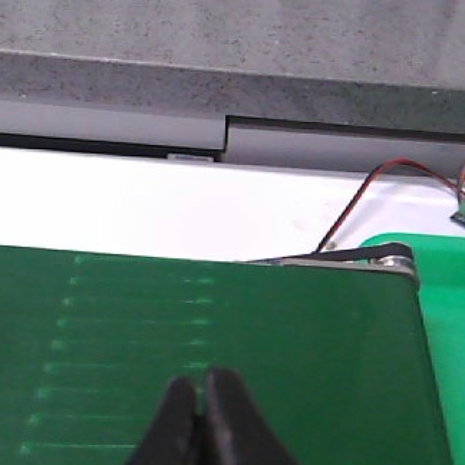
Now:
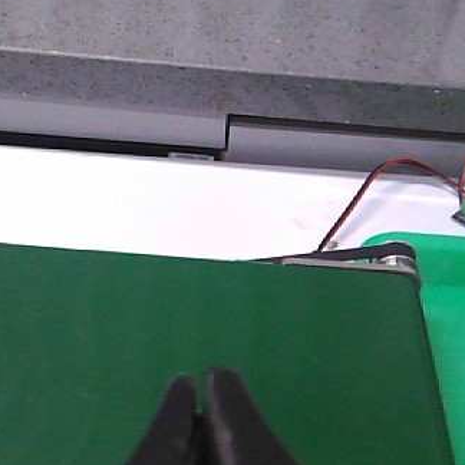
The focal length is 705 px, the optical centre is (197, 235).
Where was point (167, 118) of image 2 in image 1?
[165, 119]
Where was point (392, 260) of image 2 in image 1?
[390, 260]
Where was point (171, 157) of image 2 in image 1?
[169, 158]
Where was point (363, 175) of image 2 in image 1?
[362, 176]
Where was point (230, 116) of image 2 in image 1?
[228, 118]
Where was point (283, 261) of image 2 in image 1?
[281, 262]
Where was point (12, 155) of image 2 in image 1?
[11, 157]
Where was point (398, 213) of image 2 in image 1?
[396, 213]
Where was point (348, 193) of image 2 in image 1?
[346, 193]
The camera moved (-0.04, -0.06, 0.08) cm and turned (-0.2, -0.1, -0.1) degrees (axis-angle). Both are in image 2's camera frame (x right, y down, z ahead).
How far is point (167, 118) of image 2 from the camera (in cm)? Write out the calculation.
Match in image 1: (165, 119)
Lens distortion: small
Corrected for the turn = (165, 119) rotated by (0.2, 0.1, 0.1) degrees = (166, 116)
Disparity in y = 116 − 118 = -2 px, too small to triangulate
Depth by eye ≈ 57.4 cm
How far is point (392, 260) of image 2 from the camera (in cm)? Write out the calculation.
Match in image 1: (390, 260)
Lens distortion: small
Corrected for the turn = (390, 260) rotated by (0.2, 0.1, 0.1) degrees = (391, 258)
Disparity in y = 258 − 260 = -2 px, too small to triangulate
Depth by eye ≈ 41.2 cm
